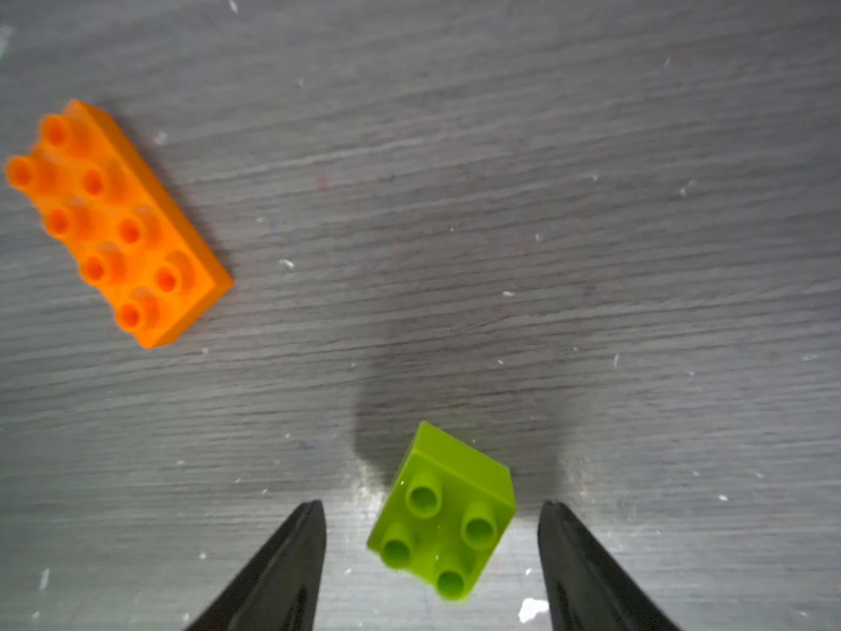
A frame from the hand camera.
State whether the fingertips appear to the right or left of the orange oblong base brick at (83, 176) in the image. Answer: right
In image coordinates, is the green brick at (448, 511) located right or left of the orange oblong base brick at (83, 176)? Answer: right
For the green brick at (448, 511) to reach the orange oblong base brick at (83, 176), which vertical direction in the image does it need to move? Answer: up
